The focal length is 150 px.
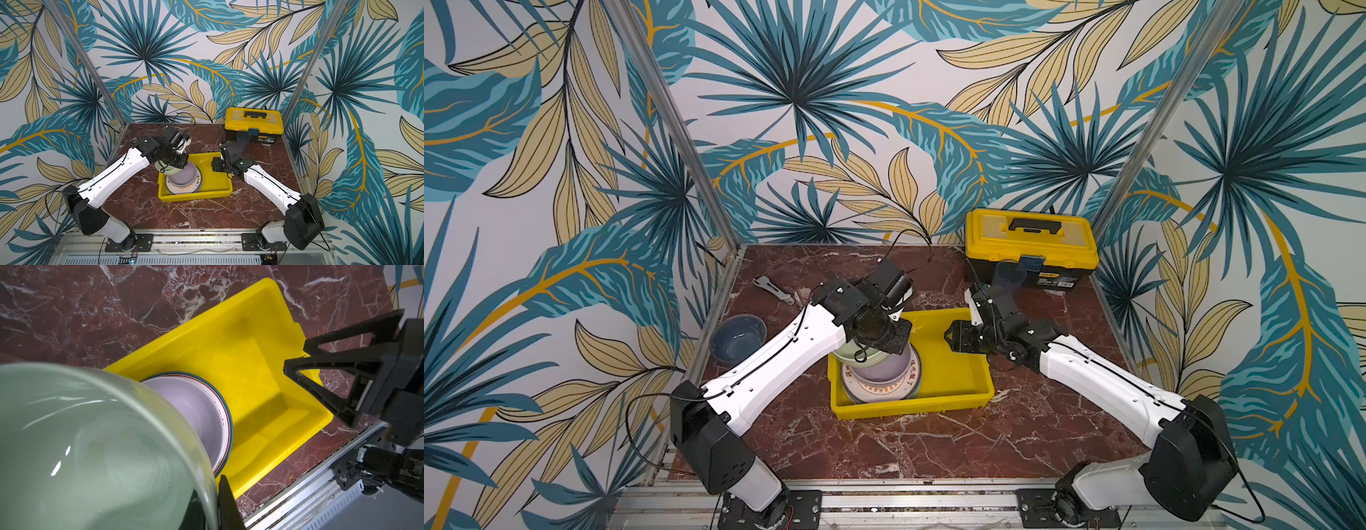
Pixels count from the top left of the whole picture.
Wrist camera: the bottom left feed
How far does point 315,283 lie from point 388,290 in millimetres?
238

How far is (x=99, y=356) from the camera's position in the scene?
271 mm

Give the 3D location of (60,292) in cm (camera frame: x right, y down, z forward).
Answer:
(-26.2, -16.8, 25.7)

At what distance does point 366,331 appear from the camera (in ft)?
0.49

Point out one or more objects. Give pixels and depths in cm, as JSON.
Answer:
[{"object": "pale green round bowl", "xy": [92, 448], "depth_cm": 11.9}]

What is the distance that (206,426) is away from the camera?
9.19 inches

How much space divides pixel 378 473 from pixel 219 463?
38.4 centimetres

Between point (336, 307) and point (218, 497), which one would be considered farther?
point (336, 307)

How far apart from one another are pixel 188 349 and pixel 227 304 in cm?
10.9

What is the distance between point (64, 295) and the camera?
0.26m

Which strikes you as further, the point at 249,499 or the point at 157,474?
the point at 249,499

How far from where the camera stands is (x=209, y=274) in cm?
30.8

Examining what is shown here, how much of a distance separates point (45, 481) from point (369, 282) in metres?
0.70

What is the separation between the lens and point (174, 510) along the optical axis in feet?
0.38

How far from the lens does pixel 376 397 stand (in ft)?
0.36

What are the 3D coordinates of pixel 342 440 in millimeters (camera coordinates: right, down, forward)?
(337, 105, 385)

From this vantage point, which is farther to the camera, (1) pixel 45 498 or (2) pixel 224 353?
(2) pixel 224 353

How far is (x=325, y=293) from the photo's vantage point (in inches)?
14.40
